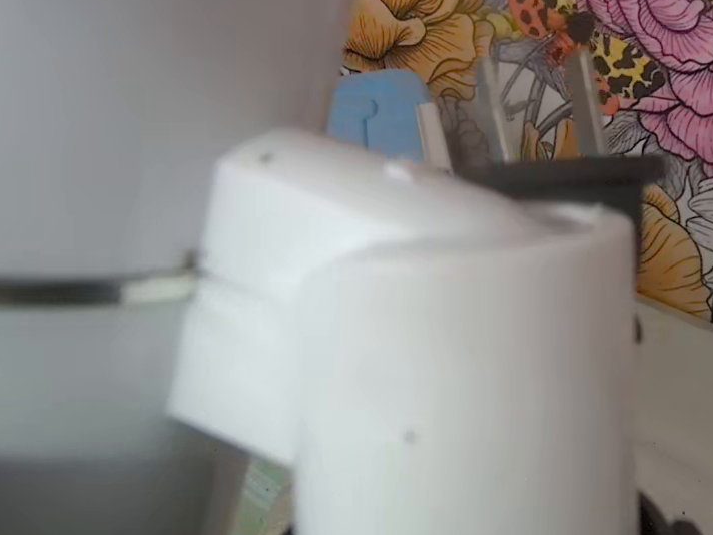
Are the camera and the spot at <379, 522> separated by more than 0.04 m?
Yes.

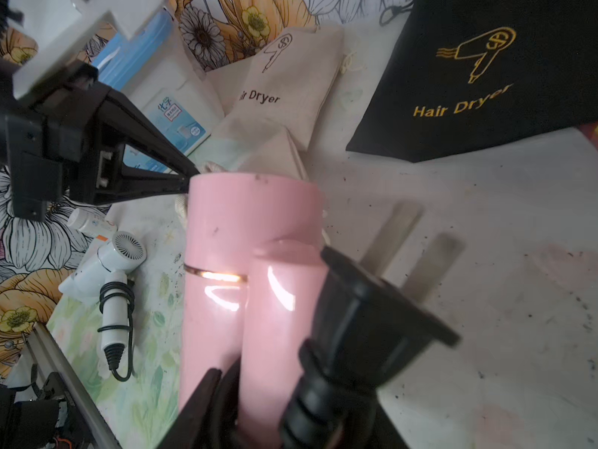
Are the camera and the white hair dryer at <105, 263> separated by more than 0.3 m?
Yes.

